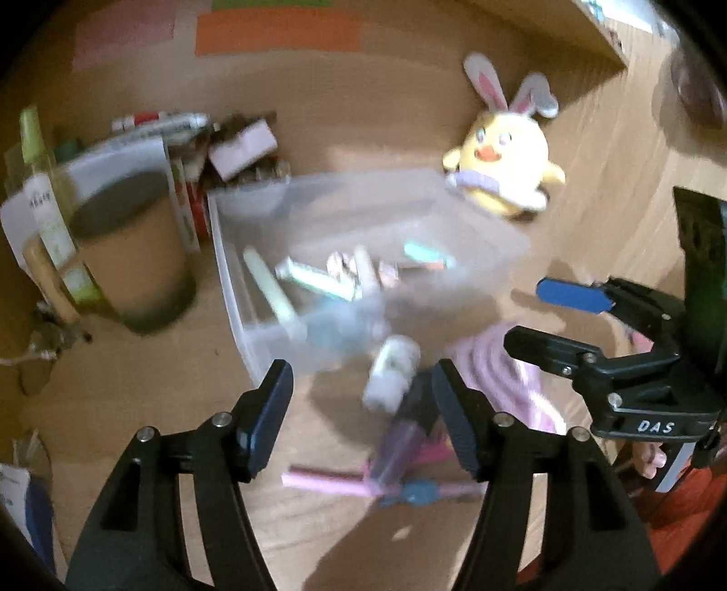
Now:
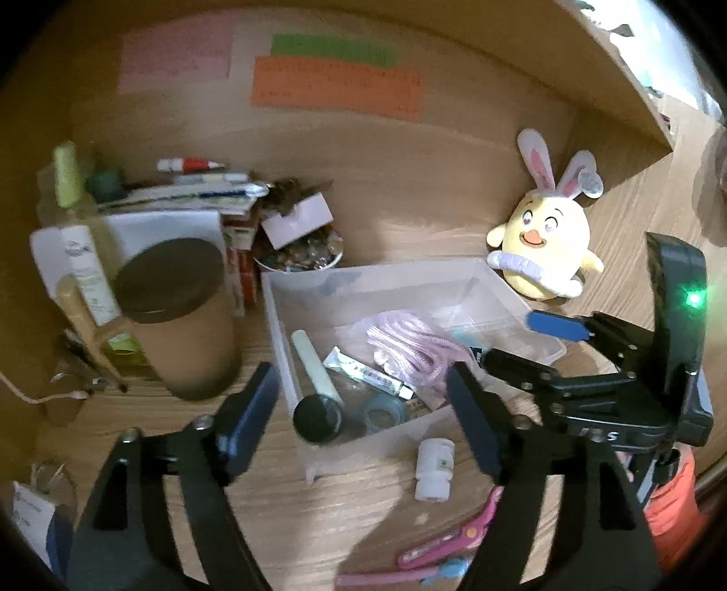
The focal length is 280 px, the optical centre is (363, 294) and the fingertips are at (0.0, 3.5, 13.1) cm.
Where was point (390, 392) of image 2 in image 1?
[346, 297]
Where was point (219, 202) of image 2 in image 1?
[165, 135]
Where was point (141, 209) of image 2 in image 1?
[94, 153]
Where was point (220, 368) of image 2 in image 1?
[171, 291]
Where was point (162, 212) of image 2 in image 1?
[114, 152]
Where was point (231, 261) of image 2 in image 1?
[180, 192]
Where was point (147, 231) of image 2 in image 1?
[100, 171]
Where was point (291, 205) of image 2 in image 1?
[234, 133]
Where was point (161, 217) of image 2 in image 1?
[112, 156]
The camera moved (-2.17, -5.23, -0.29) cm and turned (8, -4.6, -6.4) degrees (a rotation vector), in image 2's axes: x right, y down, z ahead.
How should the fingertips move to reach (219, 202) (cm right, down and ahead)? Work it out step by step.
Match in image 1: (165, 135)
Lens distortion: too large to triangulate
Estimated depth ≈ 20.1 cm
Right of the camera ≈ -11.9 cm
Down from the camera ≈ -7.7 cm
From the fingertips = (right, down, depth) - fingertips = (-11.9, -7.7, 20.1) - (0.0, 3.5, 13.1) = (-11.9, -11.2, 7.0) cm
Would closing now pinch that exact spot? no
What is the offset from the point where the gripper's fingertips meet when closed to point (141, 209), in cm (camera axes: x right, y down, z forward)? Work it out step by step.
Match in image 1: (94, 153)
Lens distortion: too large to triangulate
Estimated depth ≈ 16.2 cm
Right of the camera ≈ -17.7 cm
Down from the camera ≈ -6.8 cm
From the fingertips = (right, down, depth) - fingertips = (-17.7, -6.8, 16.2) - (0.0, 3.5, 13.1) = (-17.7, -10.3, 3.1) cm
Would closing now pinch that exact spot? no
